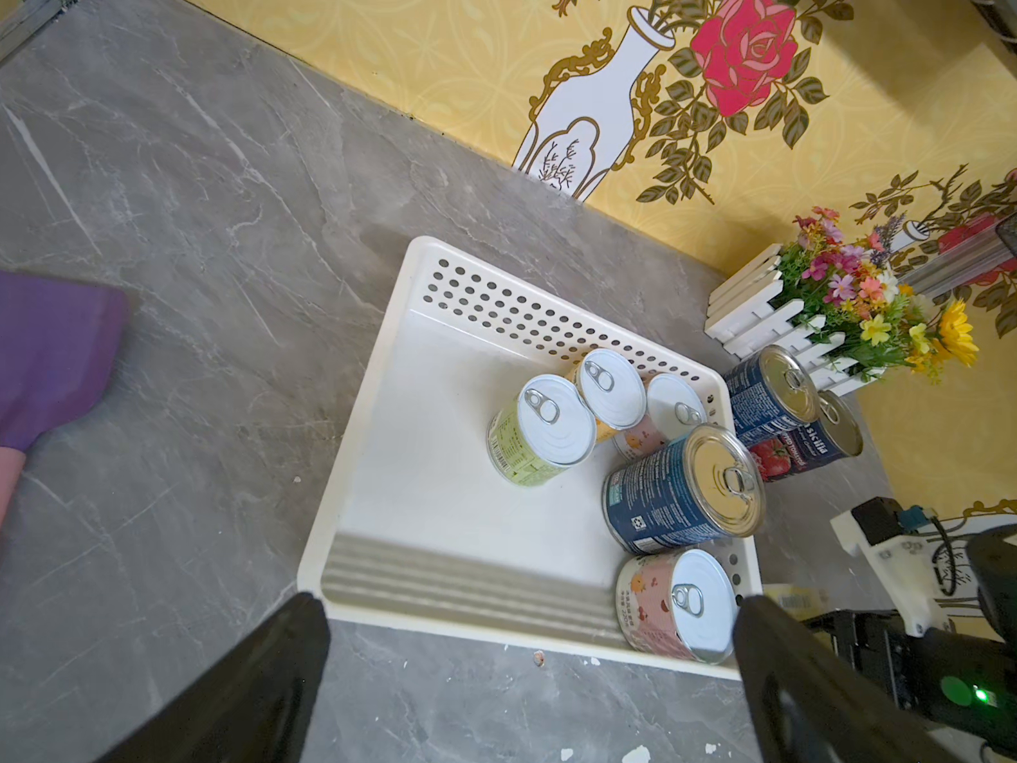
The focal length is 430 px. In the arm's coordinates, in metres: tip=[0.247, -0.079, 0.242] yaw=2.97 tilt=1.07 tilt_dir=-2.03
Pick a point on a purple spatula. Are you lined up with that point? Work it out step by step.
Purple spatula: at (33, 339)
Going straight down, the gripper lands at: (353, 637)
Offset right in the picture ≈ -0.215 m
Offset up in the picture ≈ 0.146 m
Picture right, in the arm's axes = (cos(yaw), sin(yaw)) = (cos(2.97), sin(2.97)) = (-0.985, 0.171)
Picture up, in the arm's axes = (-sin(yaw), cos(yaw)) = (-0.171, -0.985)
Move = offset right × picture right + offset up × picture up = -0.215 × (-0.985, 0.171) + 0.146 × (-0.171, -0.985) = (0.187, -0.181) m
New position = tip + move = (0.247, -0.079) + (0.187, -0.181) = (0.434, -0.260) m
Distance to move = √(0.187² + (-0.181)²) = 0.260 m
Lined up (within 0.02 m)? 0.260 ≥ 0.02, so no
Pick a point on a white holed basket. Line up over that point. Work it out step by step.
White holed basket: at (440, 551)
Going straight down, the gripper lands at: (353, 637)
Offset right in the picture ≈ 0.053 m
Offset up in the picture ≈ 0.055 m
Picture right, in the arm's axes = (cos(yaw), sin(yaw)) = (cos(2.97), sin(2.97)) = (-0.985, 0.171)
Picture up, in the arm's axes = (-sin(yaw), cos(yaw)) = (-0.171, -0.985)
Move = offset right × picture right + offset up × picture up = 0.053 × (-0.985, 0.171) + 0.055 × (-0.171, -0.985) = (-0.062, -0.045) m
New position = tip + move = (0.247, -0.079) + (-0.062, -0.045) = (0.185, -0.124) m
Distance to move = √((-0.062)² + (-0.045)²) = 0.077 m
Already lined up (within 0.02 m)? 0.077 ≥ 0.02, so no
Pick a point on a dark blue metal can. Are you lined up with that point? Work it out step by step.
Dark blue metal can: at (771, 387)
Going straight down, the gripper lands at: (353, 637)
Offset right in the picture ≈ 0.352 m
Offset up in the picture ≈ 0.208 m
Picture right, in the arm's axes = (cos(yaw), sin(yaw)) = (cos(2.97), sin(2.97)) = (-0.985, 0.171)
Picture up, in the arm's axes = (-sin(yaw), cos(yaw)) = (-0.171, -0.985)
Move = offset right × picture right + offset up × picture up = 0.352 × (-0.985, 0.171) + 0.208 × (-0.171, -0.985) = (-0.382, -0.145) m
New position = tip + move = (0.247, -0.079) + (-0.382, -0.145) = (-0.135, -0.224) m
Distance to move = √((-0.382)² + (-0.145)²) = 0.409 m
Lined up (within 0.02 m)? 0.409 ≥ 0.02, so no
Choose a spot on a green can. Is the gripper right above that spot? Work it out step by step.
Green can: at (543, 432)
Going straight down, the gripper lands at: (353, 637)
Offset right in the picture ≈ 0.112 m
Offset up in the picture ≈ 0.134 m
Picture right, in the arm's axes = (cos(yaw), sin(yaw)) = (cos(2.97), sin(2.97)) = (-0.985, 0.171)
Picture up, in the arm's axes = (-sin(yaw), cos(yaw)) = (-0.171, -0.985)
Move = offset right × picture right + offset up × picture up = 0.112 × (-0.985, 0.171) + 0.134 × (-0.171, -0.985) = (-0.133, -0.113) m
New position = tip + move = (0.247, -0.079) + (-0.133, -0.113) = (0.114, -0.192) m
Distance to move = √((-0.133)² + (-0.113)²) = 0.175 m
Lined up (within 0.02 m)? 0.175 ≥ 0.02, so no
